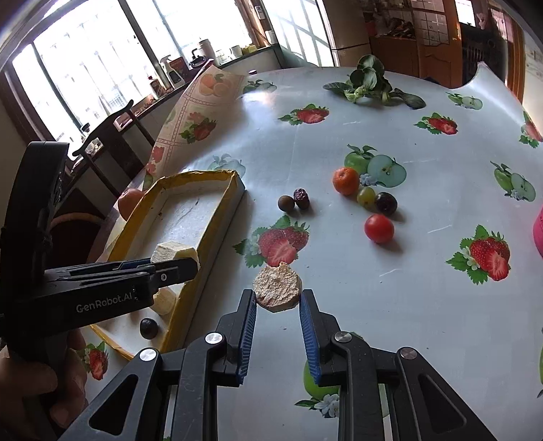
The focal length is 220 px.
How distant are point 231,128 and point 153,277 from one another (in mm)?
384

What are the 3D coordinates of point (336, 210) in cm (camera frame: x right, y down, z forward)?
(8.1, -1.3, 26.5)

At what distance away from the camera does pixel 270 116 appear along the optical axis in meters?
0.409

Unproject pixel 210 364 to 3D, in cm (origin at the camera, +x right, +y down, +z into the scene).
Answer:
(-2.1, 4.8, 6.1)

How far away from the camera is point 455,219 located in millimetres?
193

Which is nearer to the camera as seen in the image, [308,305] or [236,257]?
[308,305]

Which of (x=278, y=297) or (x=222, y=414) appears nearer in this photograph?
(x=278, y=297)

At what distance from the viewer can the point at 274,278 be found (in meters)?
0.129

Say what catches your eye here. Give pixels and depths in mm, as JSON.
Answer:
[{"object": "chair", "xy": [119, 149], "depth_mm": 997}]

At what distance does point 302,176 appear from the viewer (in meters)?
0.317

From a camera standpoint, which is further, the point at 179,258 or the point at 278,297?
the point at 179,258

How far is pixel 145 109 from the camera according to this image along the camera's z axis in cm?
105.6

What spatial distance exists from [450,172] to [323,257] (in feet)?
0.745

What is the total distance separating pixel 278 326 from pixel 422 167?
0.283 meters

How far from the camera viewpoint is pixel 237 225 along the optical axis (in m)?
0.302

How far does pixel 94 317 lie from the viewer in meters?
0.076

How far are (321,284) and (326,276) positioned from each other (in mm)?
10

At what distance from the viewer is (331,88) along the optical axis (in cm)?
40.4
